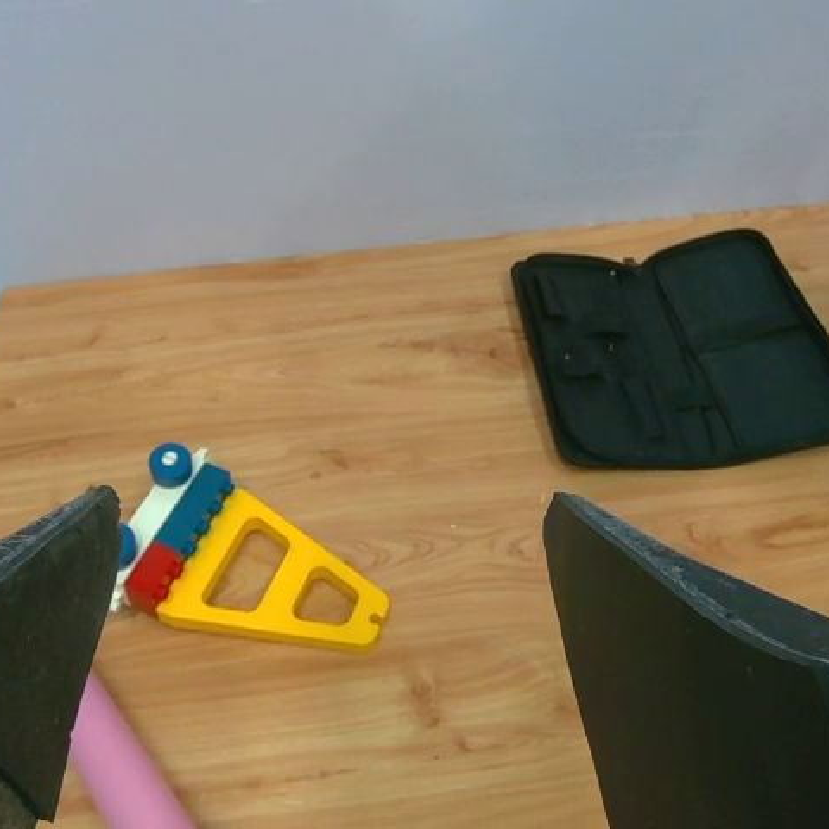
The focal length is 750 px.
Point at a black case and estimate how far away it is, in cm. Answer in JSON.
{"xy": [695, 380], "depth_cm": 54.4}
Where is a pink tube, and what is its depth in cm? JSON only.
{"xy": [130, 798], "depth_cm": 36.2}
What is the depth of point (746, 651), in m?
0.078
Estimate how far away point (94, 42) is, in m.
0.534
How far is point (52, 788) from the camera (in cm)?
11.4
